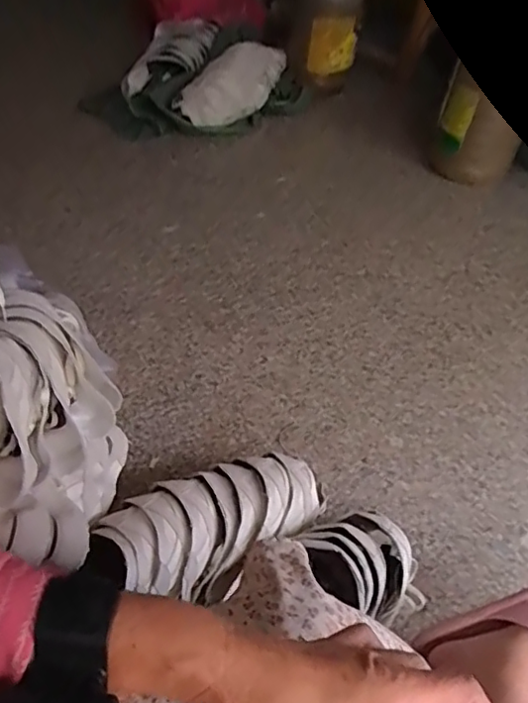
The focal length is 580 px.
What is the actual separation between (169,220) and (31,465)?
2.783ft

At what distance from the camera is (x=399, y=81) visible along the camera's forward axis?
185.2 centimetres

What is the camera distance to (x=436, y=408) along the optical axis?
1.043 meters

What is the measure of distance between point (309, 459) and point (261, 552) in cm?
51.2

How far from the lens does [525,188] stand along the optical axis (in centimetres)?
155.6

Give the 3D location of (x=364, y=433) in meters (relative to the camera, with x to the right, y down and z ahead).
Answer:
(0.165, 0.141, 0.986)

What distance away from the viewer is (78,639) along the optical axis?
242 mm

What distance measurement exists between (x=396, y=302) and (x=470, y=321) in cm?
14.4

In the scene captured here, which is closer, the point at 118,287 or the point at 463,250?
the point at 118,287

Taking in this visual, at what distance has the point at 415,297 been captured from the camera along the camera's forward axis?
4.087 feet

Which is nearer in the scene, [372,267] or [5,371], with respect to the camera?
[5,371]

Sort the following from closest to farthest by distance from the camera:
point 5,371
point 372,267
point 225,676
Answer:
point 225,676 → point 5,371 → point 372,267

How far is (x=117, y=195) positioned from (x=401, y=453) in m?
0.829

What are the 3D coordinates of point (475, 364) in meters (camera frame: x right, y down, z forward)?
(0.385, 0.032, 1.128)

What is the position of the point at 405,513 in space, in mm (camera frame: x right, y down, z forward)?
(214, 250, 885)

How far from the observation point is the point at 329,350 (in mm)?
1110

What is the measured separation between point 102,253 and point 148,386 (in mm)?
351

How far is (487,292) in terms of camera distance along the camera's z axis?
1.283 meters

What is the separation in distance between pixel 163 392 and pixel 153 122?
862 mm

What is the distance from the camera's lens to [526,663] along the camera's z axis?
57.9 centimetres

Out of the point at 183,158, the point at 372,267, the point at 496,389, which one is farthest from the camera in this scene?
the point at 183,158

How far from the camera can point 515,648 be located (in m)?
0.591

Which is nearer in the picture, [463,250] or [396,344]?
[396,344]
